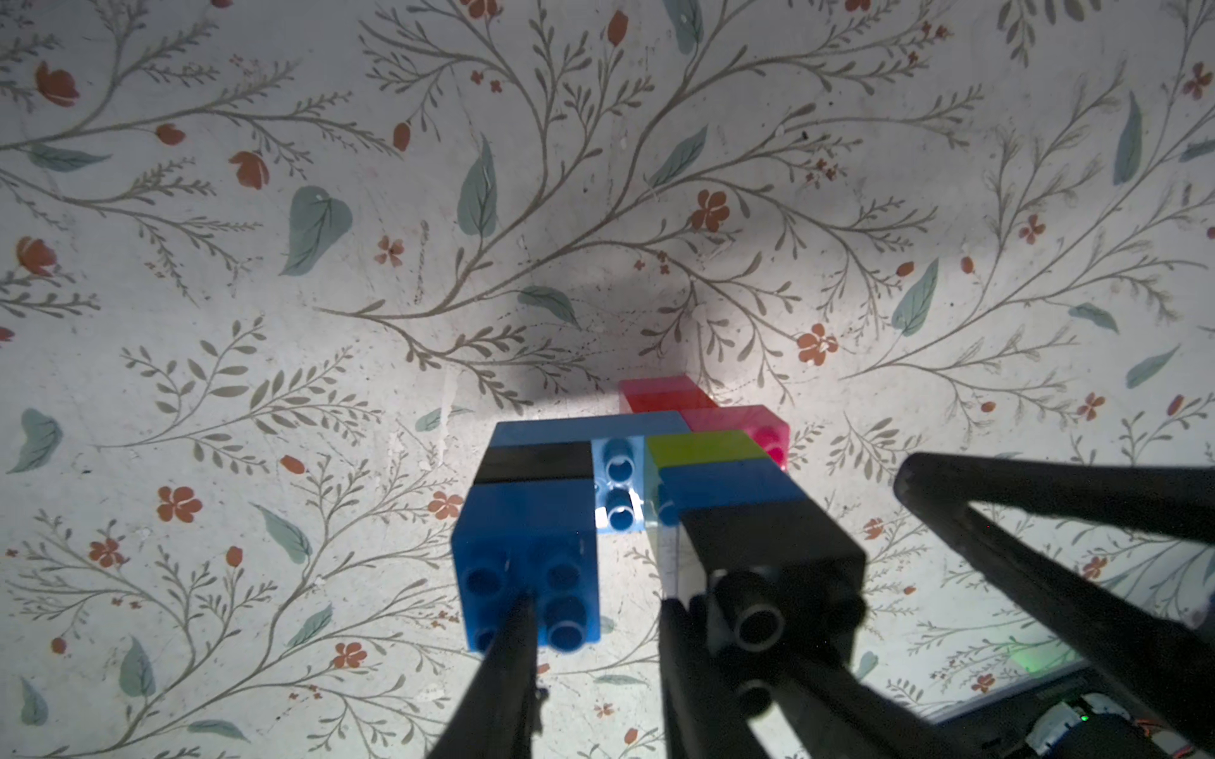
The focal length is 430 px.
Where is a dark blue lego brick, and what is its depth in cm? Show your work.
Pixel: (525, 525)
Endpoints: (455, 569), (596, 564)
Size in pixels = sqrt((596 - 455)^2 + (569 - 564)^2) = 141 px
Actual size: about 2.9 cm
Depth = focal length * actual size / size in pixels = 430 * 2.9 / 141 = 8.8 cm
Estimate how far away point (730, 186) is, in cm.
17.1
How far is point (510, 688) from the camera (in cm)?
6.8
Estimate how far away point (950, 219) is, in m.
0.19
